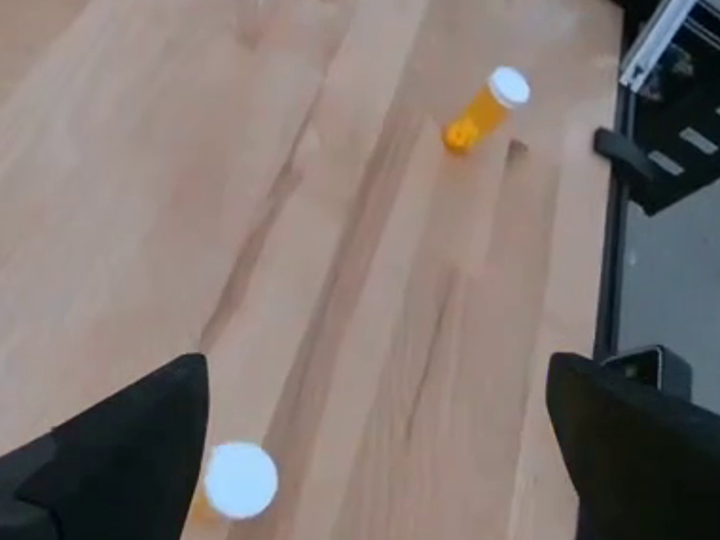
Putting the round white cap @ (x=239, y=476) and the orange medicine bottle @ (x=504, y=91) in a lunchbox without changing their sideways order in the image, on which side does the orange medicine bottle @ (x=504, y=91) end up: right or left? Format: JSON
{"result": "right"}
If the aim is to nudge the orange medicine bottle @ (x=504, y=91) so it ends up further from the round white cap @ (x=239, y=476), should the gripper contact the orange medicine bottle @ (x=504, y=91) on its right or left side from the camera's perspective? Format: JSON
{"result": "left"}
